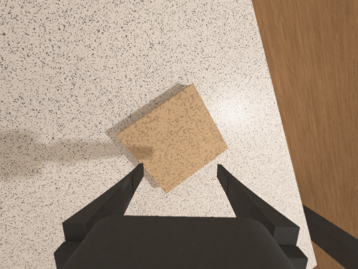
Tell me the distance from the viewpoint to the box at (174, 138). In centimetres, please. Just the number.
21.4
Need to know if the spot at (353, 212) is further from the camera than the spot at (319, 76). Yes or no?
Yes
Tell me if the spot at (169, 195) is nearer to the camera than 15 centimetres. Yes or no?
No
